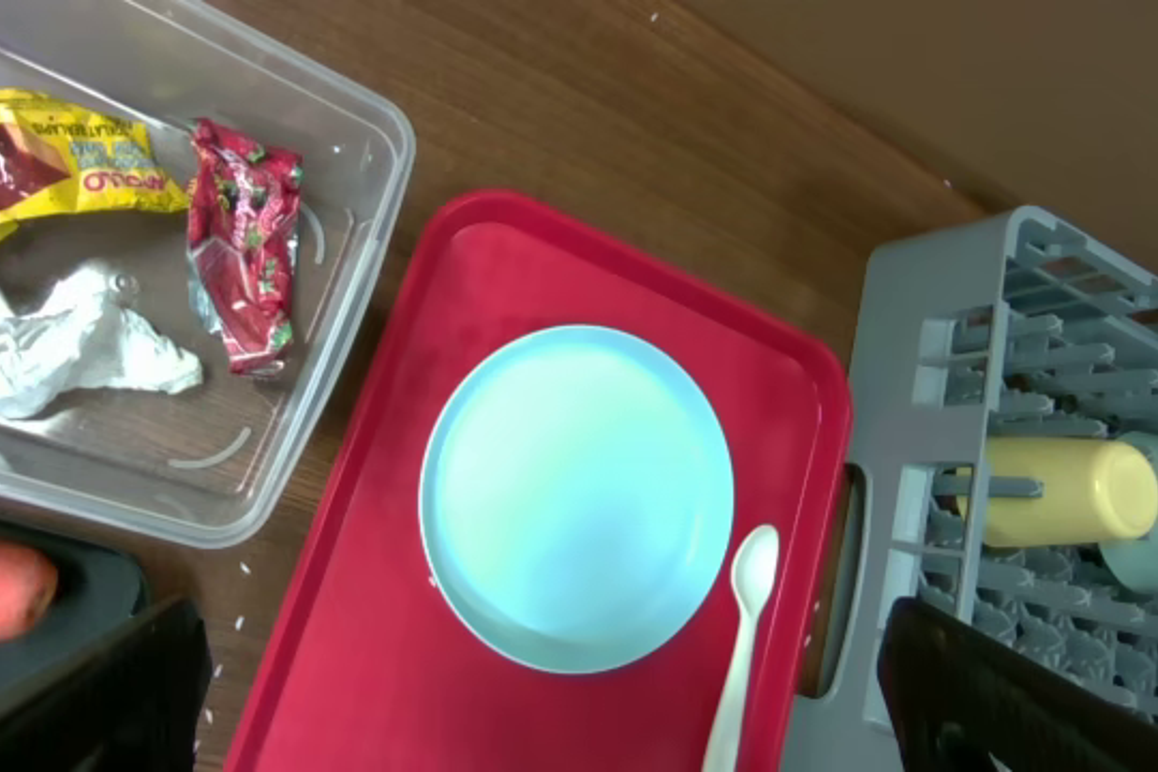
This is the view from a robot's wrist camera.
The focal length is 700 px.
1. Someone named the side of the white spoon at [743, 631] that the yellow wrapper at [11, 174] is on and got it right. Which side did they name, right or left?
left
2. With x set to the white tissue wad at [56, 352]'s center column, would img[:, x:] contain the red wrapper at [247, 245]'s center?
yes
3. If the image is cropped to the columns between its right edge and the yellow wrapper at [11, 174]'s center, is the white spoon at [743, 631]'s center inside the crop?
yes
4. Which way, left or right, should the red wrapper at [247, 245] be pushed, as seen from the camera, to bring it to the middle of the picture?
right
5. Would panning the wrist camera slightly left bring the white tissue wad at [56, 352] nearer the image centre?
yes
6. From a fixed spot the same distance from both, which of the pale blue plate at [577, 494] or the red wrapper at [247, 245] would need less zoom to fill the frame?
the pale blue plate
